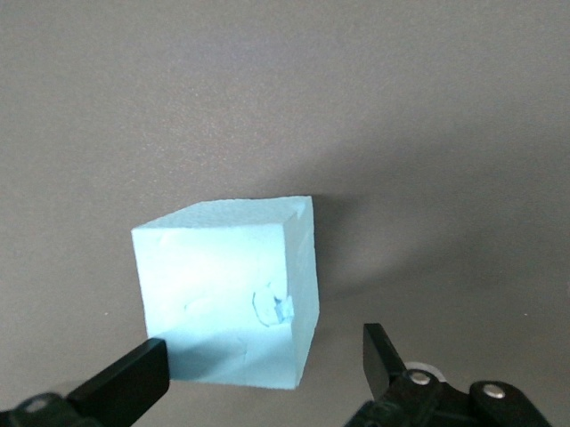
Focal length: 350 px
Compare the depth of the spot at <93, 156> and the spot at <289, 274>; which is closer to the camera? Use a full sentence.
Comparing the spot at <93, 156> and the spot at <289, 274>, the smaller distance from the camera belongs to the spot at <289, 274>.
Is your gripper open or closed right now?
It's open.
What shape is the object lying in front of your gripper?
It is roughly a cube, with flat faces and straight edges.
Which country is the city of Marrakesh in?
Marrakesh is in Morocco.
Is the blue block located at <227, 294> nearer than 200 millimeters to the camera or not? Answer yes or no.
yes
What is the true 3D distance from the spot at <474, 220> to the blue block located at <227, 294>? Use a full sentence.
The vector from the spot at <474, 220> to the blue block located at <227, 294> has a length of 124 millimeters.
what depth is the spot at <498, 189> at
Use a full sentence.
The depth of the spot at <498, 189> is 165 millimeters.
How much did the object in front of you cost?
I can't tell from the photo.
